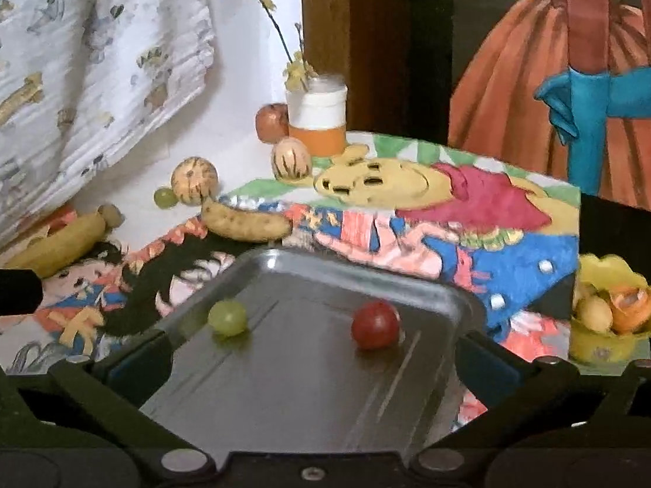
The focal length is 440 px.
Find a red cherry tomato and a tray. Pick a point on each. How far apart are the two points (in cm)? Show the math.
Red cherry tomato: pixel (375, 328), depth ≈ 27.9 cm
Tray: pixel (287, 386), depth ≈ 25.6 cm
Offset in the image plane ≈ 6.5 cm
Depth offset = 27.9 - 25.6 = 2.3 cm
Straight-line distance = √(offset in the image plane² + depth offset²) = √(6.5² + 2.3²) = 6.9 cm
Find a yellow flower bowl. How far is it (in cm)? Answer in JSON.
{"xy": [590, 346], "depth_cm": 51.4}
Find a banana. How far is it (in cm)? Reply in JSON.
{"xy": [238, 224], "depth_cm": 39.8}
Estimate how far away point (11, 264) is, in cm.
33.1
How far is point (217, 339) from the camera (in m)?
0.295
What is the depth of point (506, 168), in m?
0.539
